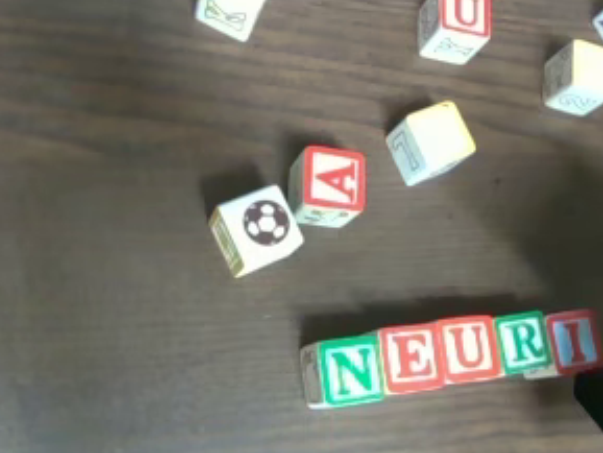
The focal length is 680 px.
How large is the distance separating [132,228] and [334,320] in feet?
0.347

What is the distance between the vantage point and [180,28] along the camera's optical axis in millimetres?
353

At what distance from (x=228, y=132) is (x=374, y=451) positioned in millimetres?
173

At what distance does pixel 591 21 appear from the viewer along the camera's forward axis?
43.3 centimetres

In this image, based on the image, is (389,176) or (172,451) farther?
(389,176)

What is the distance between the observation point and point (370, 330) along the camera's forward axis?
337 mm

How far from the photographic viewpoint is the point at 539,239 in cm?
37.9

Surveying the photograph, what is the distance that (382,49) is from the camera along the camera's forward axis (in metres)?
0.384

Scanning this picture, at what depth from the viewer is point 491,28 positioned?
0.409 meters

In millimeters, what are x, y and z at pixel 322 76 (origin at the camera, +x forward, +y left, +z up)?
(368, -12, 80)

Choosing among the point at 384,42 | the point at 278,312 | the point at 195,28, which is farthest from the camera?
the point at 384,42

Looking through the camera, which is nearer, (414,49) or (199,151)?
(199,151)

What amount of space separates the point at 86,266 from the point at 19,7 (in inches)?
5.08

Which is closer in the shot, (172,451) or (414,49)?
(172,451)

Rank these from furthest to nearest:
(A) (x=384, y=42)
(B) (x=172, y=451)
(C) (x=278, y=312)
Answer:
1. (A) (x=384, y=42)
2. (C) (x=278, y=312)
3. (B) (x=172, y=451)

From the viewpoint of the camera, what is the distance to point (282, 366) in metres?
0.321

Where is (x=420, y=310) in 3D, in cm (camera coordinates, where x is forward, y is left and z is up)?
(34.8, -6.2, -4.4)

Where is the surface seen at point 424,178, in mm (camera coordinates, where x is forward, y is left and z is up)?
(359, -66, 25)

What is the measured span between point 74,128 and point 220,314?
0.361 ft

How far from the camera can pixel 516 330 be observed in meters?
0.326

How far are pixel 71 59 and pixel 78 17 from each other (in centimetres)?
2.2

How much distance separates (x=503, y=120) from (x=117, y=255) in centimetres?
23.0

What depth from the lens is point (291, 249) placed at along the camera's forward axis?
306 mm
